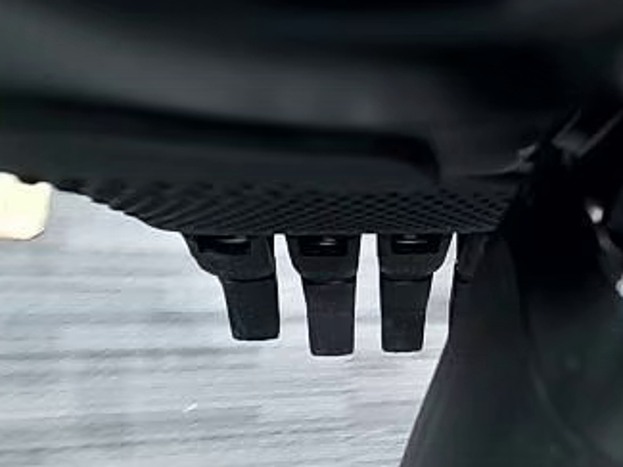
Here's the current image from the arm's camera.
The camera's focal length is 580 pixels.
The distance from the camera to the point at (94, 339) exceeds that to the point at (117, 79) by 0.53 m.
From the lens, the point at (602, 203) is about 0.06 m away.
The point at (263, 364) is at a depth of 0.59 m.
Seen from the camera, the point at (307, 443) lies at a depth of 0.57 m.
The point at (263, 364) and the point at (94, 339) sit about 0.16 m from each other.
